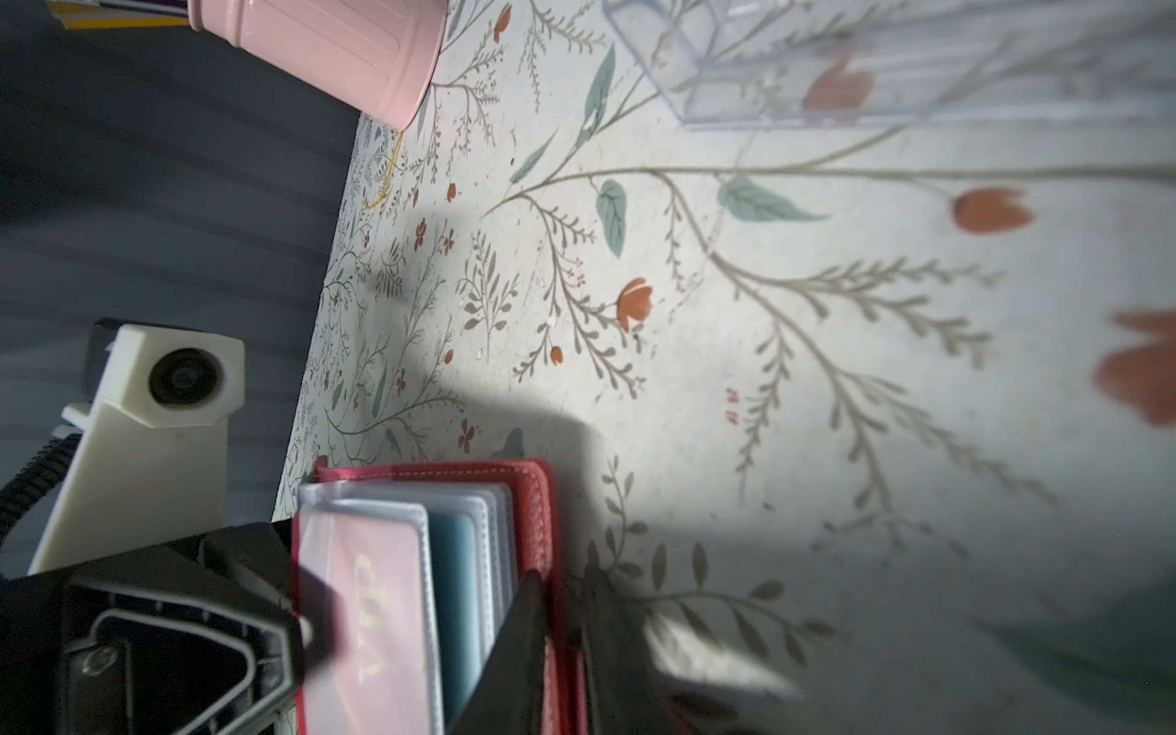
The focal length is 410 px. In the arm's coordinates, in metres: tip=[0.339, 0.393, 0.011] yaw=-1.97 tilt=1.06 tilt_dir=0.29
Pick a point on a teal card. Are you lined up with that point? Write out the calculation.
Teal card: pixel (454, 604)
Where the gripper would land if lowered straight down: (572, 595)
Offset right in the picture ≈ -0.018 m
Offset up in the picture ≈ -0.002 m
Picture right, in the arm's axes = (cos(yaw), sin(yaw)) = (cos(-1.97), sin(-1.97)) = (-0.389, -0.921)
Picture up, in the arm's axes = (-sin(yaw), cos(yaw)) = (0.921, -0.389)
Move = offset right * picture right + offset up * picture up = -0.018 * (-0.389, -0.921) + (-0.002) * (0.921, -0.389) = (0.005, 0.017) m
Goal = tip + move = (0.339, 0.393) + (0.005, 0.017) = (0.344, 0.410) m
Distance to move = sqrt(0.005^2 + 0.017^2) = 0.018 m
Lined up (within 0.02 m)? 0.018 < 0.02, so yes
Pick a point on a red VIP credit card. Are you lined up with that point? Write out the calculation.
Red VIP credit card: pixel (375, 624)
Where the gripper would land if lowered straight down: (572, 595)
Offset right in the picture ≈ -0.043 m
Offset up in the picture ≈ -0.009 m
Picture right, in the arm's axes = (cos(yaw), sin(yaw)) = (cos(-1.97), sin(-1.97)) = (-0.389, -0.921)
Picture up, in the arm's axes = (-sin(yaw), cos(yaw)) = (0.921, -0.389)
Move = offset right * picture right + offset up * picture up = -0.043 * (-0.389, -0.921) + (-0.009) * (0.921, -0.389) = (0.008, 0.043) m
Goal = tip + move = (0.339, 0.393) + (0.008, 0.043) = (0.347, 0.436) m
Distance to move = sqrt(0.008^2 + 0.043^2) = 0.044 m
Lined up (within 0.02 m)? 0.044 >= 0.02, so no
